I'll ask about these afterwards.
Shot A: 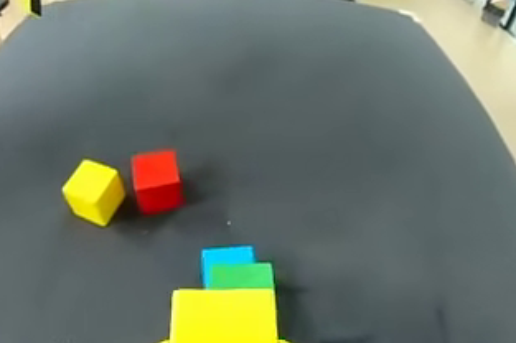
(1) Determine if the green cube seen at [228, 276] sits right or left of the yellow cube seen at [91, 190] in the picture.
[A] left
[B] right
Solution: [B] right
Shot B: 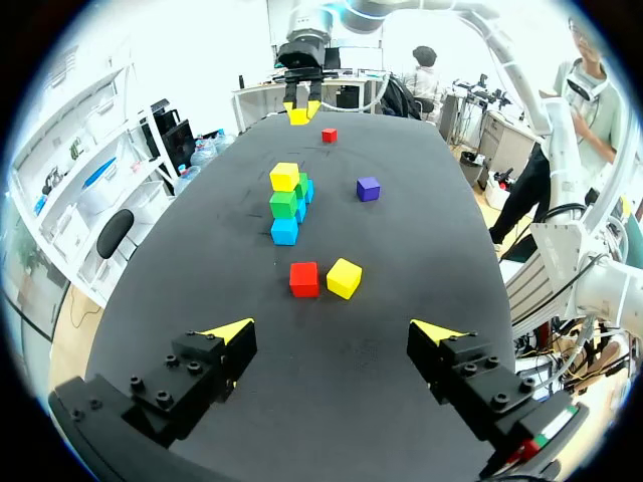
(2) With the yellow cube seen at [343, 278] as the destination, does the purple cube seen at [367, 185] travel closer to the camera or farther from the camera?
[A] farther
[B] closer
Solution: [B] closer
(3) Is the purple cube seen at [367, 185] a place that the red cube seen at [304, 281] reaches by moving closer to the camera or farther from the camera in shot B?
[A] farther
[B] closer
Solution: [A] farther
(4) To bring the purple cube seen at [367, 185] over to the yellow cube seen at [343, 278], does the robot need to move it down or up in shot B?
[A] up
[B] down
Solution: [B] down
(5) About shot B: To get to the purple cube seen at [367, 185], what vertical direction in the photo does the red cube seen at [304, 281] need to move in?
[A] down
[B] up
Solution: [B] up
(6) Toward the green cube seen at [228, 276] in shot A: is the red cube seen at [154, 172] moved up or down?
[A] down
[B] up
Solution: [A] down
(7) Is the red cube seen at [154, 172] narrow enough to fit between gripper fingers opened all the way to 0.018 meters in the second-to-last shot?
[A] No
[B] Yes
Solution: [A] No
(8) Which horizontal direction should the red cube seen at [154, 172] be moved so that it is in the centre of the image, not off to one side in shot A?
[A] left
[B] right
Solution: [B] right
